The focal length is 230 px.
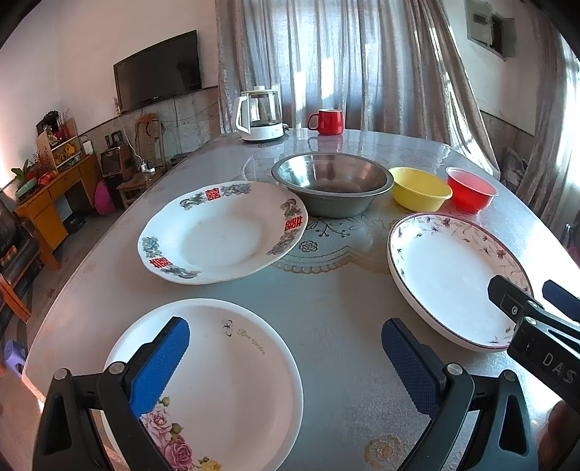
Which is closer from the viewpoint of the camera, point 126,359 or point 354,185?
point 126,359

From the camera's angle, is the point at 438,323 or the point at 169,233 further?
the point at 169,233

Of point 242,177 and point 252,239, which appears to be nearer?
point 252,239

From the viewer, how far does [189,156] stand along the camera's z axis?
61.1cm

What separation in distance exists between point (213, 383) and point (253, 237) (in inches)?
6.80

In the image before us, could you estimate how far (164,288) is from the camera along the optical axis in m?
0.218

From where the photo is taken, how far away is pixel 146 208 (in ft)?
1.209

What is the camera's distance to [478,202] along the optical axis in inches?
11.66

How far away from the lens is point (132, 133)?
1807 millimetres

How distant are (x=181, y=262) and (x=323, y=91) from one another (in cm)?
178.2

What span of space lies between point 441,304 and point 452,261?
78 mm

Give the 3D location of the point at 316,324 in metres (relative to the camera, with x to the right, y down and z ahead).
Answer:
(0.022, 0.074, 0.183)

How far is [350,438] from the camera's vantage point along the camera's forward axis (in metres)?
0.105

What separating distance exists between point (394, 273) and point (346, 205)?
0.365 feet

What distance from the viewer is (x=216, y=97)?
168.4cm

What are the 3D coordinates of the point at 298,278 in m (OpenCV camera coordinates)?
(0.008, 0.042, 0.226)

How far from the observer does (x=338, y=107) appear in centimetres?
163.6

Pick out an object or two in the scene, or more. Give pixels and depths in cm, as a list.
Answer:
- kettle (258, 115): 62.3 cm
- rose-printed plate (226, 371): 14.4 cm
- red mug (326, 122): 69.0 cm
